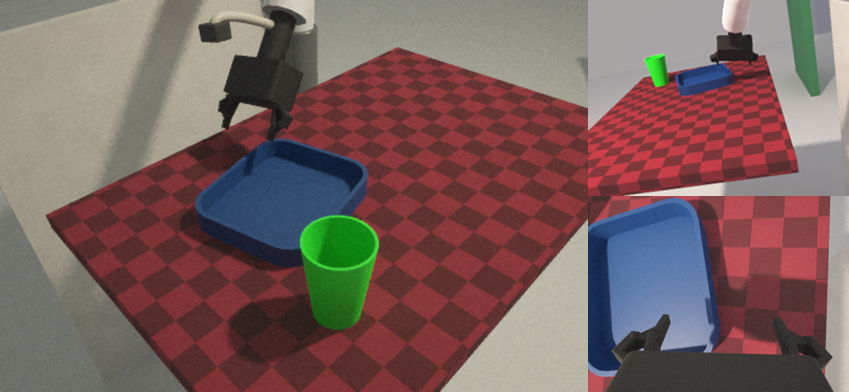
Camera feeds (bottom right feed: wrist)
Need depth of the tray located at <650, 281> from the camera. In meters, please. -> Approx. 0.219 m.
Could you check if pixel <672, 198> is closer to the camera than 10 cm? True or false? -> False.
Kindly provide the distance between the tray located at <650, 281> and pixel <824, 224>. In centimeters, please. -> Approx. 24.3 cm.
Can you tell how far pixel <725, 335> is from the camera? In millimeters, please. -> Approx. 193 mm.
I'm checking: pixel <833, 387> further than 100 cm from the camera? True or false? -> False.
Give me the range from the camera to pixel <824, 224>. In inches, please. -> Approx. 7.2 in.
